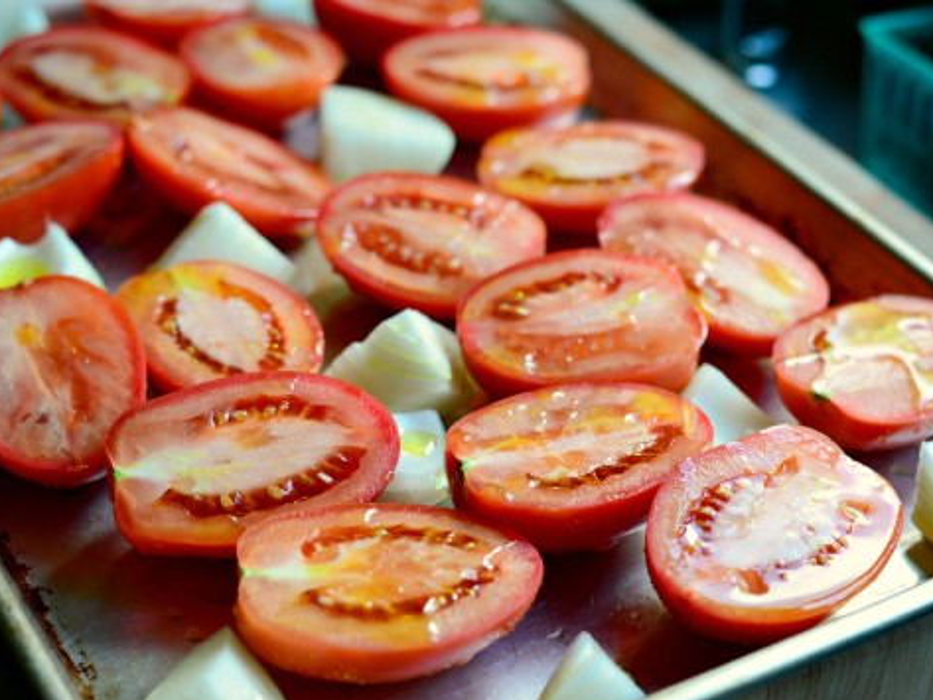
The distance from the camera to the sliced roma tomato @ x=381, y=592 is 468 mm.
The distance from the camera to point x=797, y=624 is 471 mm.
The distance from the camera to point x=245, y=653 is 468 mm.
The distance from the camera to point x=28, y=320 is 554 mm.
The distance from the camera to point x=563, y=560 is 511 mm.
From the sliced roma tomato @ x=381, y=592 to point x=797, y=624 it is 94 mm.
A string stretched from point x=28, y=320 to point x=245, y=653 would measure 133 mm.
